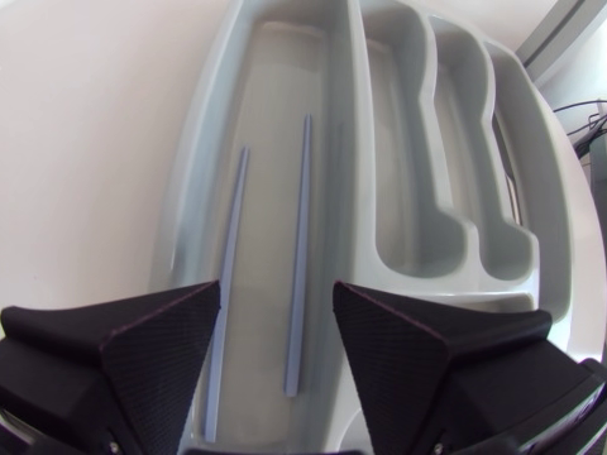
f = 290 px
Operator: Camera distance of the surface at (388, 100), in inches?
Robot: 8.3
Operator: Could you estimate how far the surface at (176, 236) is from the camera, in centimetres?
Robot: 11.0
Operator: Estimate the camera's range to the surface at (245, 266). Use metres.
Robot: 0.158
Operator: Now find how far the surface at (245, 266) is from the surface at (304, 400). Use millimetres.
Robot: 82
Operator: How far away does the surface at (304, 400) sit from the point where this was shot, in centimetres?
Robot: 13.5
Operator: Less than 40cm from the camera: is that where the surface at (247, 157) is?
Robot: Yes
